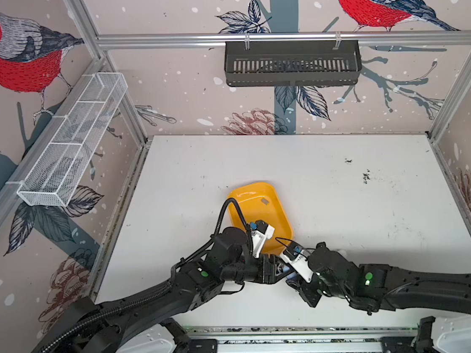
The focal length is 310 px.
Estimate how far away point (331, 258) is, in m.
0.61
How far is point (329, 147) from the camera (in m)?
1.22
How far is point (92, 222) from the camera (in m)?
0.96
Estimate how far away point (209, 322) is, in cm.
81.5
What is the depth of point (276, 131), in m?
1.26
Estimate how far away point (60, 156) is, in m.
0.76
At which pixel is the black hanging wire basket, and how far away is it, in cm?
(291, 63), 105.8 cm
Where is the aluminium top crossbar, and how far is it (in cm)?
(89, 40), 92.6 cm
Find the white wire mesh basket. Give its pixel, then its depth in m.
(53, 172), 0.726 m
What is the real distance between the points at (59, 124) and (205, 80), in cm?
47.6
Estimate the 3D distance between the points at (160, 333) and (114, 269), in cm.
37.2
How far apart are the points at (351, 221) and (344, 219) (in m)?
0.02
